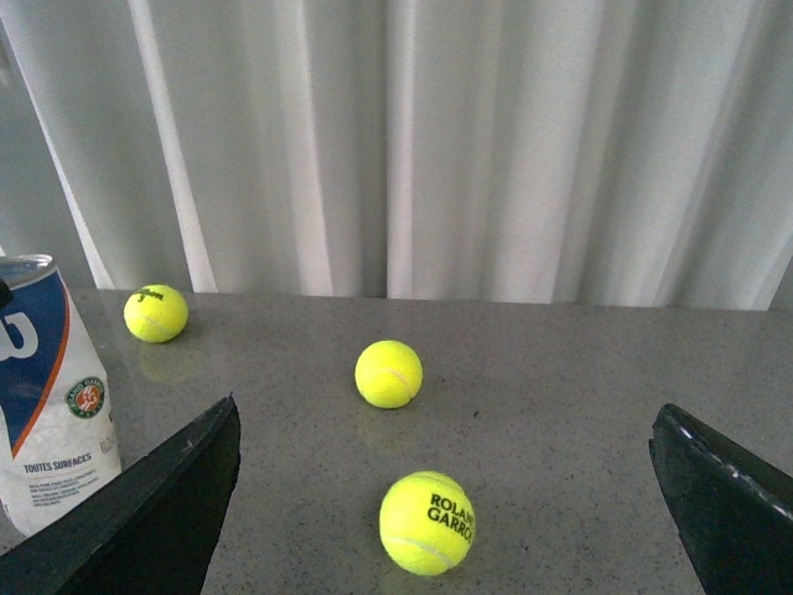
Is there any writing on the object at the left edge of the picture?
Yes, there is writing printed on it.
How much reach is still needed along the approach axis to get level with the can located at (x=50, y=397)? Measure in mm.
158
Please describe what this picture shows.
Three yellow tennis balls and a blue and white tennis ball can are on a dark grey speckled surface in front of a pale curtain, with two black gripper fingers at the lower sides.
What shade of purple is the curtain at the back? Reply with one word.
Grey
Where does the can located at (x=50, y=397) sit, left or right, with respect to the gripper?
left
What's the camera depth reading for the ball located at (x=428, y=522)? Measure in mm.
333
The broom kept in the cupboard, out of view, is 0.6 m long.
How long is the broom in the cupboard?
0.6 m long
